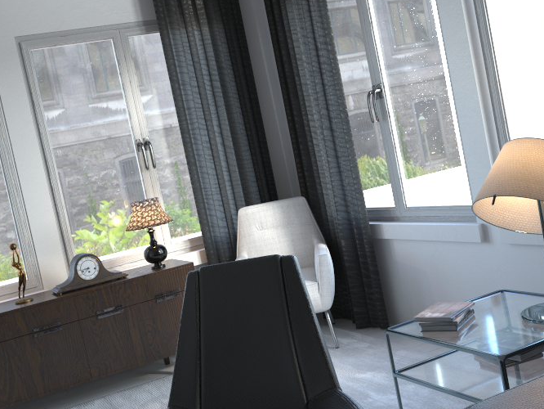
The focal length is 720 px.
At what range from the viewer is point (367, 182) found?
14.2ft

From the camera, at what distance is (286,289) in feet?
7.52

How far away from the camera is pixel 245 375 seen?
2253mm

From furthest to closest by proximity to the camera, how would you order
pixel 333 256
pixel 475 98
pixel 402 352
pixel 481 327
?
pixel 333 256 > pixel 402 352 > pixel 475 98 > pixel 481 327

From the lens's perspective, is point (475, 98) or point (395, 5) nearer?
point (475, 98)

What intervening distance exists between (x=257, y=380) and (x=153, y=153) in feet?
8.04

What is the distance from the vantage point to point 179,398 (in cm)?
226

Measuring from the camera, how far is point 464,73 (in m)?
3.37

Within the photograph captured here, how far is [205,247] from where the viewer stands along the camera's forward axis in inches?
177

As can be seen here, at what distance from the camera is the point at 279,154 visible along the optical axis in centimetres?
490

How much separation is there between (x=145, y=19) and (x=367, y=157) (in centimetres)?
162

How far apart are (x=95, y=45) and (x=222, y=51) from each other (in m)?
0.79

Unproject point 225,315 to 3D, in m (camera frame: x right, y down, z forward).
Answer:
(-0.15, 0.35, 2.31)

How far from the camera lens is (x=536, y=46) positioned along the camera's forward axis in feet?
10.1

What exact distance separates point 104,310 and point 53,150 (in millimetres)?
1060

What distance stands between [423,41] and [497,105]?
58cm

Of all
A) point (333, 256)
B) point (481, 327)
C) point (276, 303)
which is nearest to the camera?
point (276, 303)

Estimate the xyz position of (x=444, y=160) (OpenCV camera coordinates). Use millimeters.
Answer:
(860, -218, 3704)

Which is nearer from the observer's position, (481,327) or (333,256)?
(481,327)

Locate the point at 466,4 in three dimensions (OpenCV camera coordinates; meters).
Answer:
(0.86, -0.89, 3.31)

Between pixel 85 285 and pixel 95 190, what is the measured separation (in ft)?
2.36

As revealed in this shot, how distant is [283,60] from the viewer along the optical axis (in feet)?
15.0
